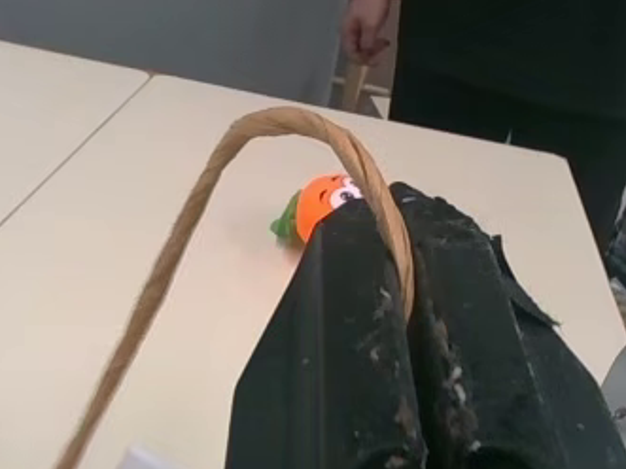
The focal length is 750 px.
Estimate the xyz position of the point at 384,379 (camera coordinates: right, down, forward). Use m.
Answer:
(0.006, 0.012, 0.064)

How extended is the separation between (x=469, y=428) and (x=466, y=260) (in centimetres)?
2.0

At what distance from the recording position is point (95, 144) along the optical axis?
574mm

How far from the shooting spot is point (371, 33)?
0.98 meters

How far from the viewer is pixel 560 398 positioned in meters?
0.07

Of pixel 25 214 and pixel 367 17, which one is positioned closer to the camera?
pixel 25 214

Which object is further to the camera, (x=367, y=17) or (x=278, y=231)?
(x=367, y=17)

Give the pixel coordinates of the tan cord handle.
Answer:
(159, 277)

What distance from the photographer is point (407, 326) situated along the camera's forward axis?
70 mm

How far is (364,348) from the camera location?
0.216 feet

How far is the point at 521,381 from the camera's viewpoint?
2.51 inches

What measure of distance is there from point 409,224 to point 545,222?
53.8 centimetres

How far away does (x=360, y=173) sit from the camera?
83mm

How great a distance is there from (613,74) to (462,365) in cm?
92.8

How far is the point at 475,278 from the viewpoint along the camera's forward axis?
73 mm

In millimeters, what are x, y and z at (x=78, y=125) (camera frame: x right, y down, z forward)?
(-187, -88, 596)
